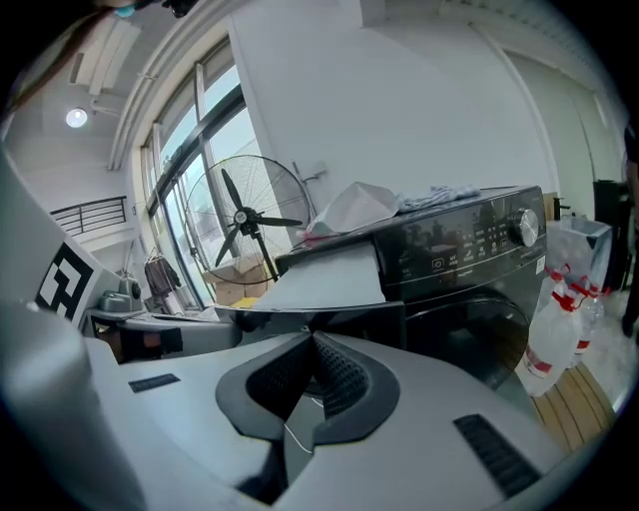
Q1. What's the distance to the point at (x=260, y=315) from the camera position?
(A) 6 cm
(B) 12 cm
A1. (B)

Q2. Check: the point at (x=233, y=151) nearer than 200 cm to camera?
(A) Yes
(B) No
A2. (A)

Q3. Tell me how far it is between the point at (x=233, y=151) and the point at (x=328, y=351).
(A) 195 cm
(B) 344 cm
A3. (A)

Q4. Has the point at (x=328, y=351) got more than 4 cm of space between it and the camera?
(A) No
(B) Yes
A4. (B)

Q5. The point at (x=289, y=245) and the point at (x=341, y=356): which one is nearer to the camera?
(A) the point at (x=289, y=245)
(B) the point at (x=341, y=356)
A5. (B)

